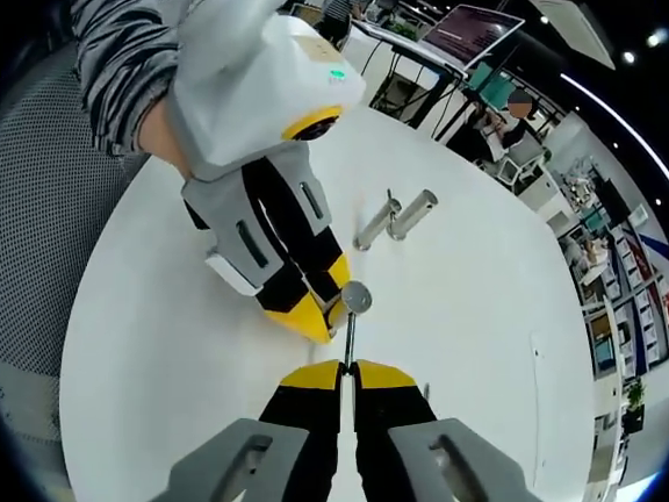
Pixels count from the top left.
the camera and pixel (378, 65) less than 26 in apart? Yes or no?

No.

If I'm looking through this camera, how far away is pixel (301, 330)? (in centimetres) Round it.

14 cm.

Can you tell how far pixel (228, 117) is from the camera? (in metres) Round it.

0.07 m.

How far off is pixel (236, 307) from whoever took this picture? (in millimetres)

166 mm.

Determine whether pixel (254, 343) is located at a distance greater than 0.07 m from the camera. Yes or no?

Yes.

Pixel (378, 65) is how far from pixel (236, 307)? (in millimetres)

2029 mm.

